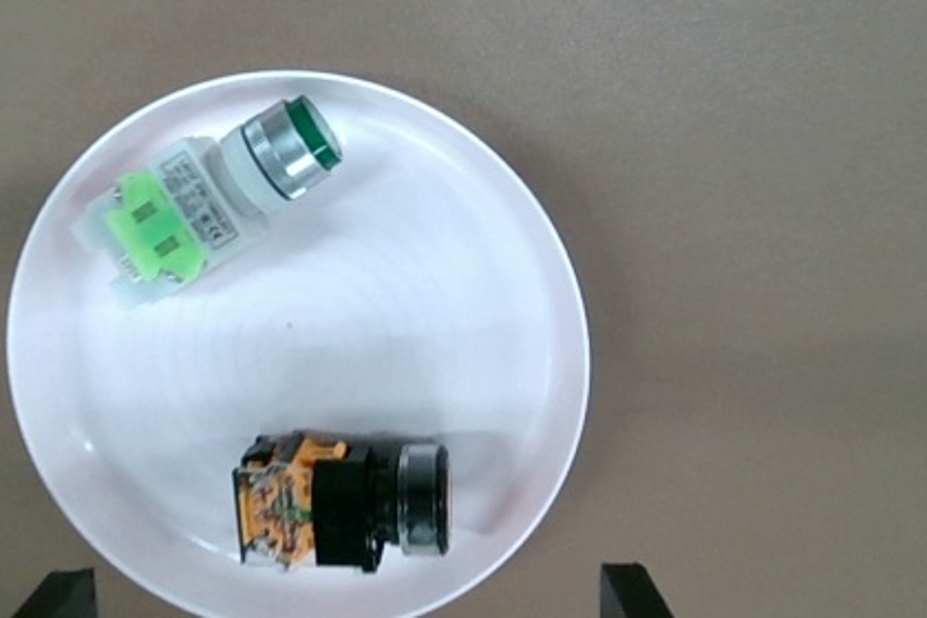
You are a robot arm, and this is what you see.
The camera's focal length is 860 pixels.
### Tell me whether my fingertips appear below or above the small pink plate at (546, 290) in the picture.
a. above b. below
b

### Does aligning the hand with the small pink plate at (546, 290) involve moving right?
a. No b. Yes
b

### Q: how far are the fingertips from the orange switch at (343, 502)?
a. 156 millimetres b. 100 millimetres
b

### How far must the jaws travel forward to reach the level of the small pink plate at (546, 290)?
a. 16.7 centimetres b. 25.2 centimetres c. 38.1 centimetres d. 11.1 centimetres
d

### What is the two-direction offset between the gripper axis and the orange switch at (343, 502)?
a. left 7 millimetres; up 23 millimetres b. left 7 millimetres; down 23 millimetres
b

